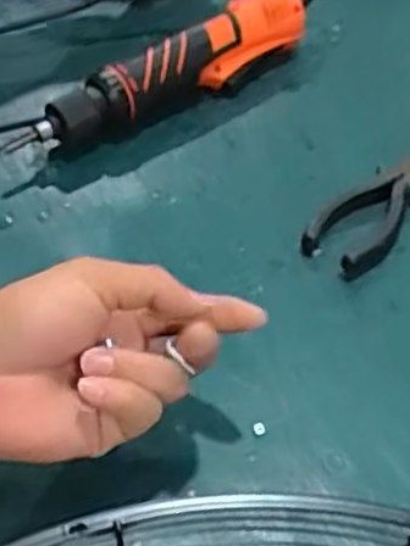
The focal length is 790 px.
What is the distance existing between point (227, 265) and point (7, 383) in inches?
7.95

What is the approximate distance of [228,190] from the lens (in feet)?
1.787

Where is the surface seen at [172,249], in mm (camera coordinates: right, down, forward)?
(-21, -15, 508)

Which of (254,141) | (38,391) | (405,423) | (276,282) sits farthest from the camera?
(254,141)

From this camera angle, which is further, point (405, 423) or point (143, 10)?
point (143, 10)

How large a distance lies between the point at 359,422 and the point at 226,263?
12.8 centimetres

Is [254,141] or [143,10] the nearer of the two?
[254,141]

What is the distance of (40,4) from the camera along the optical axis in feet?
2.187

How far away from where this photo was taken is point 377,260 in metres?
0.504

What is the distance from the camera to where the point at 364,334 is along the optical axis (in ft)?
1.565

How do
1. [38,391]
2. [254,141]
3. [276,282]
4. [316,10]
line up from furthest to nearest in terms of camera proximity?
[316,10] > [254,141] > [276,282] > [38,391]

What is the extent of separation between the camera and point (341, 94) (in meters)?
0.619

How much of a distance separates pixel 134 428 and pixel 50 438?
38mm

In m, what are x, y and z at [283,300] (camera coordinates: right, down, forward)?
(0.048, 0.017, 0.490)

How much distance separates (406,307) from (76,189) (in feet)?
0.747

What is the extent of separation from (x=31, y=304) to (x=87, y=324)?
31mm

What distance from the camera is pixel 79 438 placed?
349mm

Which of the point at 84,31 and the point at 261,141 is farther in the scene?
the point at 84,31

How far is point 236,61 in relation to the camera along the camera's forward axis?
605 millimetres

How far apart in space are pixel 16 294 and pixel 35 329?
0.018 meters

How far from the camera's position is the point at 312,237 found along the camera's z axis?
0.508 m

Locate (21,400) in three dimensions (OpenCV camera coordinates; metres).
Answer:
(-0.079, 0.055, 0.335)

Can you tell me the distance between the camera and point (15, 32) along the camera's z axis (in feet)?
2.044
